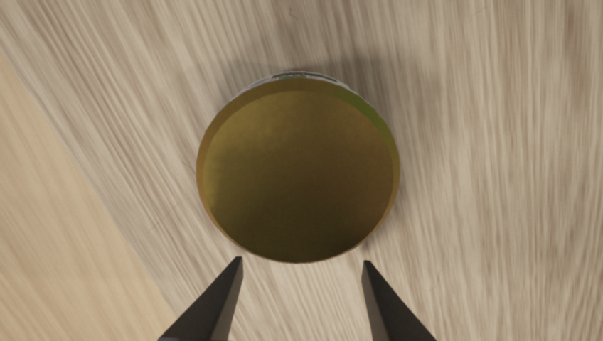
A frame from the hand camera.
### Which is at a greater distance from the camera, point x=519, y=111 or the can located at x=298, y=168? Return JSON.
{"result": "point x=519, y=111"}

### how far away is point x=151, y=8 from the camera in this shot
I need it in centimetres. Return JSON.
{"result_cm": 12.8}

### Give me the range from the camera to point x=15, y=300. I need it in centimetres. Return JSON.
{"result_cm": 19.0}

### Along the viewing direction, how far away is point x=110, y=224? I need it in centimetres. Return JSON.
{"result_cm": 17.0}

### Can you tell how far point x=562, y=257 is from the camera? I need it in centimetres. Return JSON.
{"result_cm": 18.3}

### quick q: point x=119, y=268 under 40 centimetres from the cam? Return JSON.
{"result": true}

